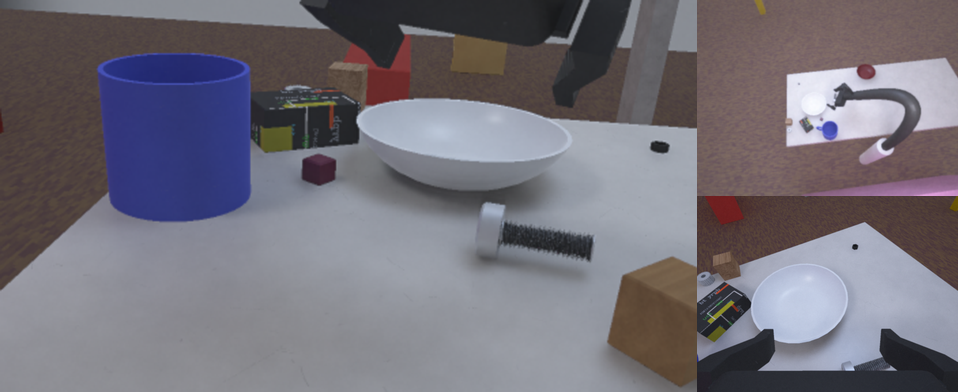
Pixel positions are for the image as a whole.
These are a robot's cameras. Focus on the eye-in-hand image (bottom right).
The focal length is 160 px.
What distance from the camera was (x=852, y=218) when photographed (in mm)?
1631

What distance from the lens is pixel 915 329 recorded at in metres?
0.26

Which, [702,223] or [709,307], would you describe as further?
[702,223]

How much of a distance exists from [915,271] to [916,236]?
52.05 inches

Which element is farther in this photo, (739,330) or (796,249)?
(796,249)

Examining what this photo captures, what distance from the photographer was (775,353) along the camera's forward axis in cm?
24.1

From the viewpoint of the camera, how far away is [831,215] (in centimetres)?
167.0

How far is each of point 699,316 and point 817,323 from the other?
18.0cm

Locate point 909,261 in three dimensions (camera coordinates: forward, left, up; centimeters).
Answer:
(35.4, -18.1, 7.1)

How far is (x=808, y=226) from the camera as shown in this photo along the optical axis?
1559 millimetres

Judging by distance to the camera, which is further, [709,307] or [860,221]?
[860,221]

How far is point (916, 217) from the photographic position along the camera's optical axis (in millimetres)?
1616

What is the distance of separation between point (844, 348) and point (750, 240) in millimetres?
1510

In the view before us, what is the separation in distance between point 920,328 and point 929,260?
1.20m

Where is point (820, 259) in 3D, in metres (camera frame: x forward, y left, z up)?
(0.365, 0.017, 0.077)

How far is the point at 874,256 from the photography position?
14.44 inches

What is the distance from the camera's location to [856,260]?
360mm

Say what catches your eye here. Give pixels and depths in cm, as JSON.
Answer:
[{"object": "gear", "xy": [705, 278], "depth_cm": 31.4}, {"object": "bolt", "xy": [867, 366], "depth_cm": 20.8}, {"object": "block", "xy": [726, 265], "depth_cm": 31.0}, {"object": "bowl", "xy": [799, 303], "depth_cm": 29.0}, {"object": "nut", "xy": [855, 246], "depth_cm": 38.9}, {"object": "box", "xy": [720, 310], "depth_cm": 24.8}]
